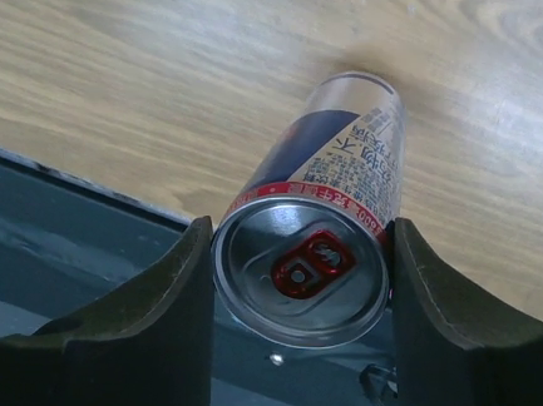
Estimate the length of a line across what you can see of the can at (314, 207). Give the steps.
True span ≈ 4.5 cm
Edges: (236, 199), (394, 217)
Span in the image = √((394 − 236)² + (217 − 199)²) = 159 px
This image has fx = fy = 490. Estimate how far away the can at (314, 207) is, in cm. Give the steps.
Distance from the camera = focal length × true span / span in the image = 490 × 4.5 / 159 = 13.9 cm
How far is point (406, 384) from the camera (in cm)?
9.9
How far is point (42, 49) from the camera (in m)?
0.29
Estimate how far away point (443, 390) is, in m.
0.07
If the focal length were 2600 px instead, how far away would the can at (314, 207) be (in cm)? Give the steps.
Distance from the camera = focal length × true span / span in the image = 2600 × 4.5 / 159 = 73.6 cm
